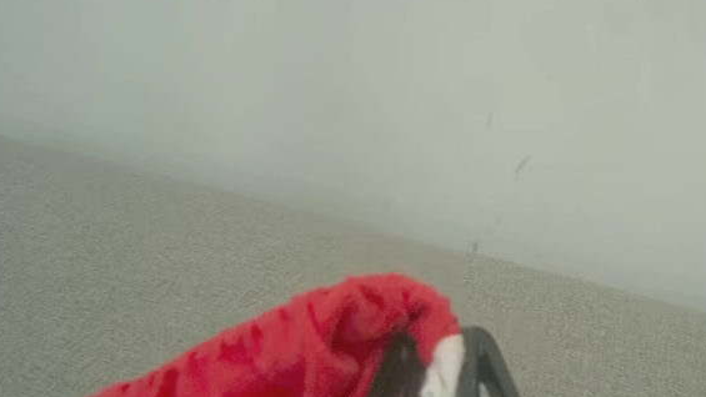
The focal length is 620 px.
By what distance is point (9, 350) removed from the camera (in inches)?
11.24

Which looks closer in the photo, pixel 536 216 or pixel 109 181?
pixel 109 181

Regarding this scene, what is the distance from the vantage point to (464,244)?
0.557 m

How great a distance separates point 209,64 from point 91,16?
12.2cm

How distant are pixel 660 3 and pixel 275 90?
0.323m

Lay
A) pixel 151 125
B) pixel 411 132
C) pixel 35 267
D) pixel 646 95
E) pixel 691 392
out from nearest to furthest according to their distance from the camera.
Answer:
pixel 691 392 → pixel 35 267 → pixel 646 95 → pixel 411 132 → pixel 151 125

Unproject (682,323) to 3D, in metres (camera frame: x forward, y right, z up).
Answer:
(0.326, 0.191, -0.072)

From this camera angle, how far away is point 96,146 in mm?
695

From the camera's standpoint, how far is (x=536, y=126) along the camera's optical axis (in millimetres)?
481

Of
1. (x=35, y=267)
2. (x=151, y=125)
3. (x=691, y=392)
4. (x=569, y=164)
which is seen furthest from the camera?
(x=151, y=125)

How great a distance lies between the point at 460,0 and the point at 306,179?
0.731 feet

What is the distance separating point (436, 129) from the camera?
0.520 metres

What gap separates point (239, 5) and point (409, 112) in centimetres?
16.5

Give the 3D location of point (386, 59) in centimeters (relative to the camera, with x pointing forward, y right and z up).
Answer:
(51.3, 2.8, 11.1)

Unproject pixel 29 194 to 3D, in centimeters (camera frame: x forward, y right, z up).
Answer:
(42.1, -20.0, 0.1)

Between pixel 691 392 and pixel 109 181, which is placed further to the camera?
pixel 109 181

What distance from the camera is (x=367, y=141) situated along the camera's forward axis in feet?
1.820

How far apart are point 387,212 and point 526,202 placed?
0.436ft

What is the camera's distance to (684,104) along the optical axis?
0.424 meters

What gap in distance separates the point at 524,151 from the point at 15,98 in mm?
537

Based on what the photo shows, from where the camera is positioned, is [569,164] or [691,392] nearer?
[691,392]

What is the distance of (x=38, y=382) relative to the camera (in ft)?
0.878

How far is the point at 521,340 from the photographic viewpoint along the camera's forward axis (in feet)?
0.975
